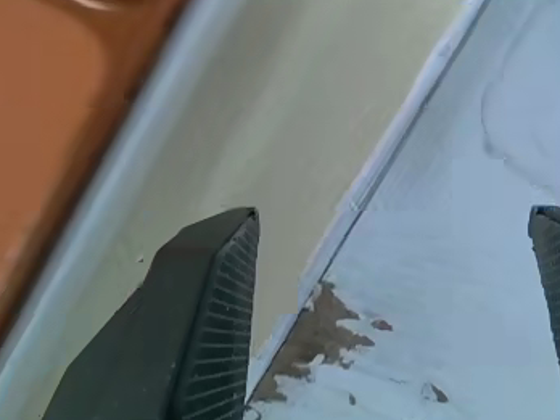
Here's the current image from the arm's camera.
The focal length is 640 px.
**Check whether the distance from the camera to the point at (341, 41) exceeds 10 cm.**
yes

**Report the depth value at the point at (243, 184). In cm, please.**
15.1 cm.

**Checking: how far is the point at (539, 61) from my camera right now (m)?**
The camera is 0.145 m from the point at (539, 61).

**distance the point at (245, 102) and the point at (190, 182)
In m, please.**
Around 0.023 m, point to point.

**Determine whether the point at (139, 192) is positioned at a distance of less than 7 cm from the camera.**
no

